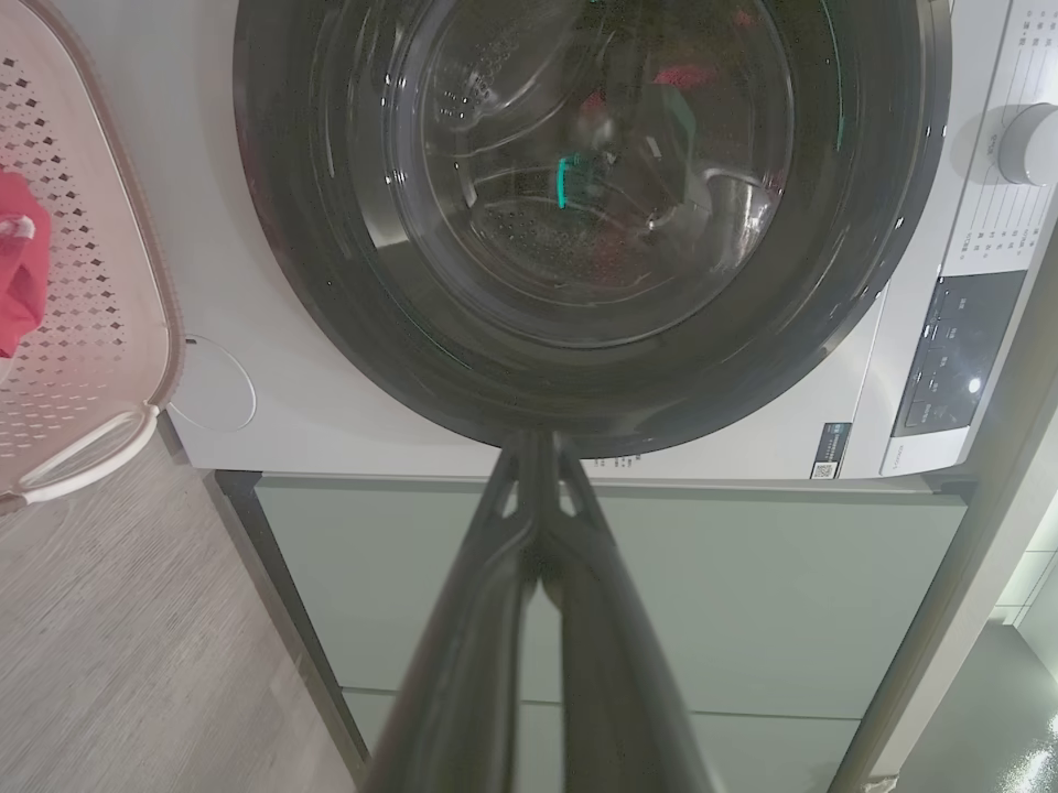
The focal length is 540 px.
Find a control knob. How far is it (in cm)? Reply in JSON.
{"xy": [1034, 142], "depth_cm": 37.5}
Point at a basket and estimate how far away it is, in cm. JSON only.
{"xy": [97, 440], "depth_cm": 38.1}
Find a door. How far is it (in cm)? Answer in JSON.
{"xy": [874, 253], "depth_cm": 39.1}
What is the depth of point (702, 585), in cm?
66.0
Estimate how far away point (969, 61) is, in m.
0.364
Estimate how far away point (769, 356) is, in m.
0.450
